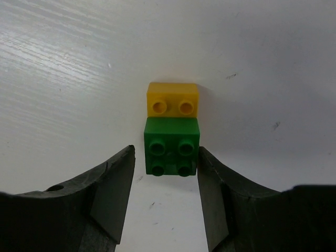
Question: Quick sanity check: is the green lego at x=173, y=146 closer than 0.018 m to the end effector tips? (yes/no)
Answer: no

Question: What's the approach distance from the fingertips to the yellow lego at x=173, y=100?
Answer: 0.010 m

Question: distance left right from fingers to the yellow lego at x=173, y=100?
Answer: 0.006 m to the right

